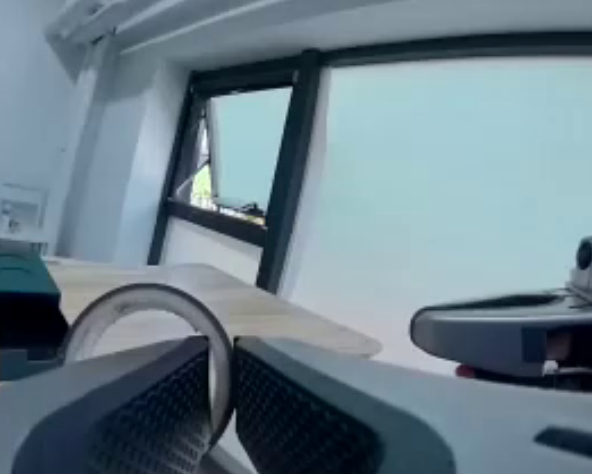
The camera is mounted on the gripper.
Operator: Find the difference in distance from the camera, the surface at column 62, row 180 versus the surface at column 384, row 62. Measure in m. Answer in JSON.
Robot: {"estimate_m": 0.71}
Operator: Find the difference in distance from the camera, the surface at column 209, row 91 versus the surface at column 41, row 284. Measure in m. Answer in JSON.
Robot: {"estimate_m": 1.40}
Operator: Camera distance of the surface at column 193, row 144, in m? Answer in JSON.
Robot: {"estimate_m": 2.12}
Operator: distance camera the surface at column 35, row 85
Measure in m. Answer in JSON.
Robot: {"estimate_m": 2.04}
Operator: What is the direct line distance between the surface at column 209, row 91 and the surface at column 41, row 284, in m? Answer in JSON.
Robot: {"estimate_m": 1.73}
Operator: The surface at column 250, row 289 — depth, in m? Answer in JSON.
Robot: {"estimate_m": 1.24}
